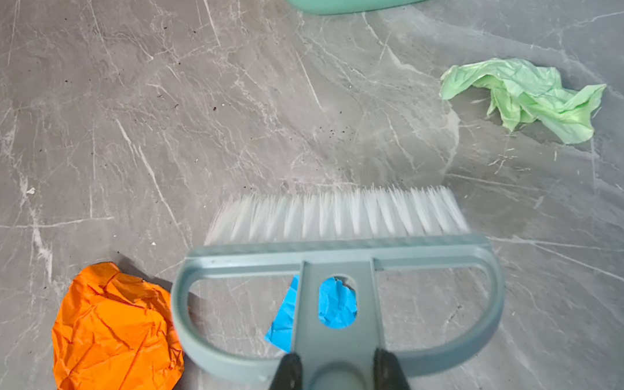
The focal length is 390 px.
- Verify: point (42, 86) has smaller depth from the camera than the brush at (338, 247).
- No.
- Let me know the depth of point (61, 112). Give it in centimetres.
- 38.8 centimetres.
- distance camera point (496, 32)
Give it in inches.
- 12.3 inches.
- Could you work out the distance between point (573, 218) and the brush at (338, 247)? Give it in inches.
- 8.6 inches.
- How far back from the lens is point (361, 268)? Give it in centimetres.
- 11.5 centimetres.
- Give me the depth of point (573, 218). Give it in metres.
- 0.258 metres.
